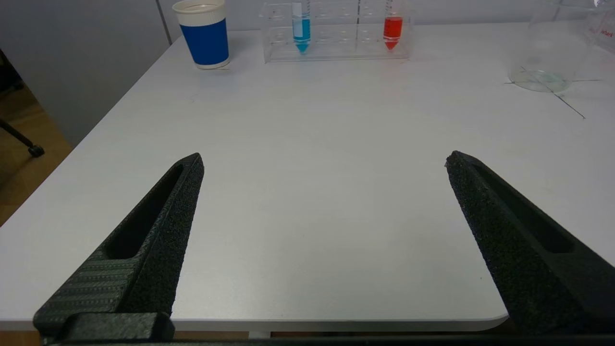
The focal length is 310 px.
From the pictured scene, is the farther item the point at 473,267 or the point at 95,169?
the point at 95,169

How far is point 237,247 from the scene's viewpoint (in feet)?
0.837

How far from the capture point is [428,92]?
42.6cm

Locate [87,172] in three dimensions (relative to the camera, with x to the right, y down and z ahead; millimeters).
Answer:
(-237, 2, 336)

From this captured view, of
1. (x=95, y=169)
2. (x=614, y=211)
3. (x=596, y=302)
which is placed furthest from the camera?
(x=95, y=169)

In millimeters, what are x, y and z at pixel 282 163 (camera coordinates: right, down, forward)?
(-23, -8, 330)

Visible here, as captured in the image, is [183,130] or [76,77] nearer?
[183,130]

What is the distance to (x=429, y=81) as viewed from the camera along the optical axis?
450 millimetres

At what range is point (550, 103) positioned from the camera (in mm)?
394

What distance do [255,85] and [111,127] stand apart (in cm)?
20.2

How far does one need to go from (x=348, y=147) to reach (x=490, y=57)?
0.338m

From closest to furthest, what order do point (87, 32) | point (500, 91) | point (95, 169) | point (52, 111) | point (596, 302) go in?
1. point (596, 302)
2. point (95, 169)
3. point (500, 91)
4. point (87, 32)
5. point (52, 111)

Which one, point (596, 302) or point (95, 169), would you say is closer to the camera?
point (596, 302)

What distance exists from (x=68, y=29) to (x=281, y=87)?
0.625 metres

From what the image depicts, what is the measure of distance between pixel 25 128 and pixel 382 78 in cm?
210.6

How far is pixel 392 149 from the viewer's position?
33.9 centimetres

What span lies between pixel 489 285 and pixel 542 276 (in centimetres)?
17.8

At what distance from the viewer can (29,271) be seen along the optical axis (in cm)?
24.8

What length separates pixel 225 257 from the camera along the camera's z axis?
248 mm

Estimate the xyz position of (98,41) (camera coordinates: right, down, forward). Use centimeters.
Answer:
(-49.7, -31.3, 74.1)

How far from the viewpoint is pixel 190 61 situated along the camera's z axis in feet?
1.773

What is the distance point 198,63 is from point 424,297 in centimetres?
47.2

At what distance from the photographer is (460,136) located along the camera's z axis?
350 millimetres
